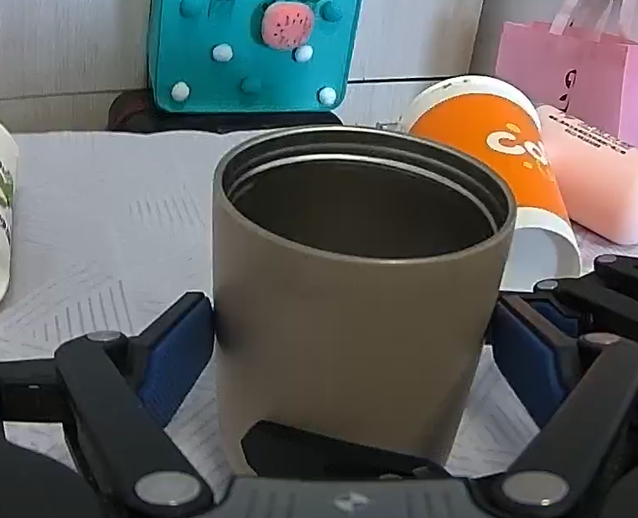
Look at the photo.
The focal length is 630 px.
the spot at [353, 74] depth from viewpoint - 118 centimetres
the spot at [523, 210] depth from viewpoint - 26 centimetres
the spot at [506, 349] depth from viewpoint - 14 centimetres
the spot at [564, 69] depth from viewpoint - 97 centimetres
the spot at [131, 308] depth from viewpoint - 26 centimetres
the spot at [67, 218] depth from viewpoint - 31 centimetres
